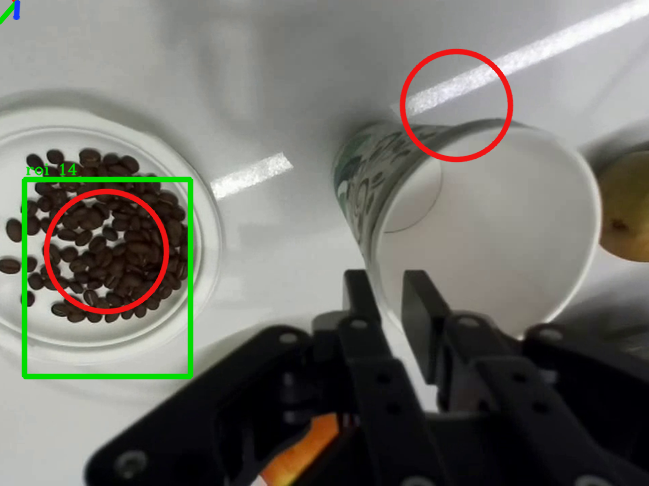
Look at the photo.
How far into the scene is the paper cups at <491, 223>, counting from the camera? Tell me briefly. Looks like 23.8 cm.
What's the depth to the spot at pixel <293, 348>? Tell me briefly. Depth: 11.6 cm.
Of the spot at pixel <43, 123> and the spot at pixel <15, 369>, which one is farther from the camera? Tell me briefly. The spot at pixel <15, 369>, I'd say.
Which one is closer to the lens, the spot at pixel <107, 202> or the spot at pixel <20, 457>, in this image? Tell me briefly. The spot at pixel <107, 202> is nearer.
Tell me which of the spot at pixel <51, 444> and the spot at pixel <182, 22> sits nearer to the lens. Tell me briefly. The spot at pixel <182, 22> is closer to the camera.
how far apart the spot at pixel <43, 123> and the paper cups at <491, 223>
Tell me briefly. Somewhere around 22.0 cm.
